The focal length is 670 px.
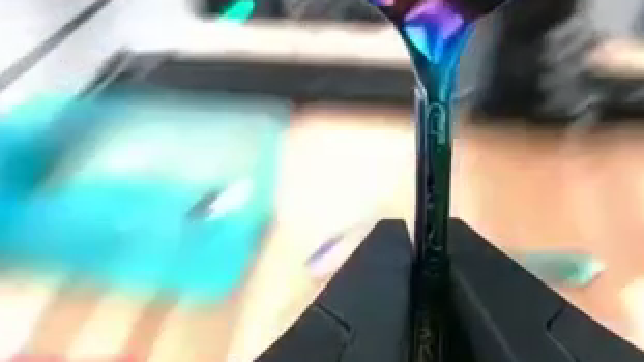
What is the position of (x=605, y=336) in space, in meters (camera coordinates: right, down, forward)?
(0.029, 0.016, 0.067)

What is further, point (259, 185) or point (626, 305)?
point (259, 185)

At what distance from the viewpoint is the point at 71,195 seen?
39.1cm

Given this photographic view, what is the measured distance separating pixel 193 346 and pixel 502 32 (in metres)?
0.351

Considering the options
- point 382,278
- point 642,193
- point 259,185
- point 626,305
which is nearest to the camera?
point 382,278

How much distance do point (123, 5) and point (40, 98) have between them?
2.912 m

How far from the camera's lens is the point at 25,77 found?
8.585 ft

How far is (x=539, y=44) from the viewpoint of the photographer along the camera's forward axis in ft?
1.767

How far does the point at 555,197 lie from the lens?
18.67 inches

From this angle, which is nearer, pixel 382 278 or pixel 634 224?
pixel 382 278

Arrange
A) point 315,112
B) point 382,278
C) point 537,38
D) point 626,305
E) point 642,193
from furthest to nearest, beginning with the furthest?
point 315,112 > point 537,38 > point 642,193 > point 626,305 > point 382,278

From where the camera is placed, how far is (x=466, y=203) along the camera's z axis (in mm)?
471

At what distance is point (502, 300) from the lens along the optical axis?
75mm

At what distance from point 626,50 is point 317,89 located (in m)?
0.314

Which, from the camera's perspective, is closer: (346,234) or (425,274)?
(425,274)

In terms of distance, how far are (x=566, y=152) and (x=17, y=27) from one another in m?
3.055

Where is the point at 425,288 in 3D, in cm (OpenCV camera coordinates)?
(1.4, 1.4, 9.1)

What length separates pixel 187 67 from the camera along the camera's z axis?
25.29 inches

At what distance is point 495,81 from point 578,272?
0.692 feet

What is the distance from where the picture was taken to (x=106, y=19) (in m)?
3.077

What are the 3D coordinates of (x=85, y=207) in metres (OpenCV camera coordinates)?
(-0.134, 0.015, 0.394)

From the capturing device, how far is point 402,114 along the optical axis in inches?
22.85

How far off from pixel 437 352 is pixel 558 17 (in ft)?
1.613
